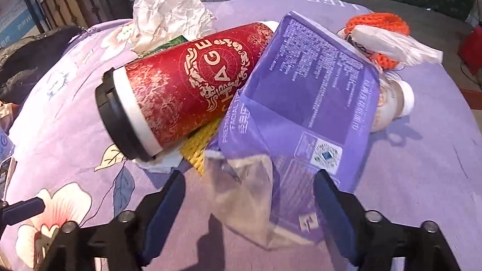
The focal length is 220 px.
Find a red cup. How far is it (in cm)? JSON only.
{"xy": [186, 88], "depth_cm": 16.4}
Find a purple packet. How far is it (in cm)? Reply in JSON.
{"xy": [306, 102], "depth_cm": 16.3}
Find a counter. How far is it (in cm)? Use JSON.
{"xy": [426, 173], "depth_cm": 15.1}
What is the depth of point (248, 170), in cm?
13.3
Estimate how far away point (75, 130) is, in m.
0.24
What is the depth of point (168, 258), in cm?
13.7
